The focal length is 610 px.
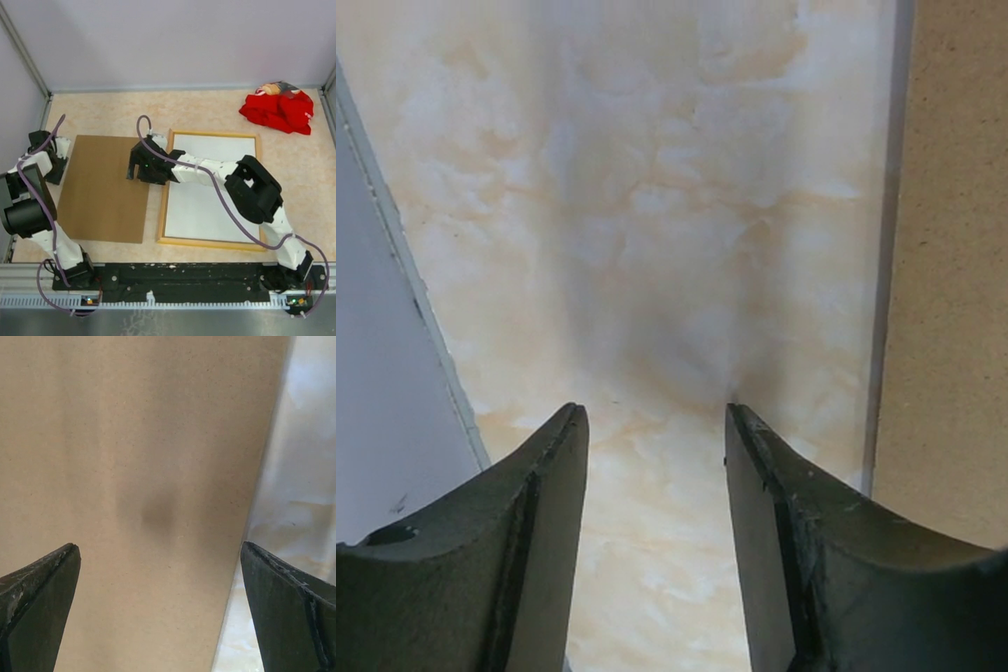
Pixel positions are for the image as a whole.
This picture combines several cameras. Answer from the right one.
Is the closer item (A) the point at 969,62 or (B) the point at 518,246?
(A) the point at 969,62

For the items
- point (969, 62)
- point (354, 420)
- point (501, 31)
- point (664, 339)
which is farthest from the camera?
point (354, 420)

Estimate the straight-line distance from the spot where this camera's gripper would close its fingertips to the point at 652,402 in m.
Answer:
0.010

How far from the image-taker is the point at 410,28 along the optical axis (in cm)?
13.0

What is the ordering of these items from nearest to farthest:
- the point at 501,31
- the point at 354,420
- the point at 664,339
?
1. the point at 501,31
2. the point at 664,339
3. the point at 354,420

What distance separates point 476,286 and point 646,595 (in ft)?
0.387

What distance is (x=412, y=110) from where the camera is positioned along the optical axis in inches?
5.53

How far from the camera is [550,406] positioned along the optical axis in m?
0.174

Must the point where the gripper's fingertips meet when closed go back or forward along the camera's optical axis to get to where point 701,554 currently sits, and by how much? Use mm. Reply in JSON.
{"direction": "forward", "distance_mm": 33}

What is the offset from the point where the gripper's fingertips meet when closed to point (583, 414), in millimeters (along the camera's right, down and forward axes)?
(-16, -1, -13)

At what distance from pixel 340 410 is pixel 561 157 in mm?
127

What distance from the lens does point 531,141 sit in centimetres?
13.3

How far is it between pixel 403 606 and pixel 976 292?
0.107 metres

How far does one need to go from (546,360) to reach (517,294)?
20 millimetres

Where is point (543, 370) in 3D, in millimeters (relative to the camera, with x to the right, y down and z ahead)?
(-36, 10, 168)

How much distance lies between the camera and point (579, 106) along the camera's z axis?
12.4 cm

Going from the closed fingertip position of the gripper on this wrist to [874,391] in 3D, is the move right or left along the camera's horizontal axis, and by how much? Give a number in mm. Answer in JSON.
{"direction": "right", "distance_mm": 48}

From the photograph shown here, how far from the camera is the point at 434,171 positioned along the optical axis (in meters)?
0.147

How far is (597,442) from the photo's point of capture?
0.175 meters

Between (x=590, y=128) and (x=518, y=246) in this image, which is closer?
(x=590, y=128)

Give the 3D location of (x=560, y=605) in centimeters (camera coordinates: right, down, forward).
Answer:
(-1.9, 4.6, 10.3)

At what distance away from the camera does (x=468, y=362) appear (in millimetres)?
178

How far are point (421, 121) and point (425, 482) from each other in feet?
0.463

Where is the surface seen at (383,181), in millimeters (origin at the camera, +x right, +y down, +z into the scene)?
(-76, -41, 156)

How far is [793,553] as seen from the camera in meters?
0.071

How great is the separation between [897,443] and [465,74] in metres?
0.126

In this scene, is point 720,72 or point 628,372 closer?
point 720,72
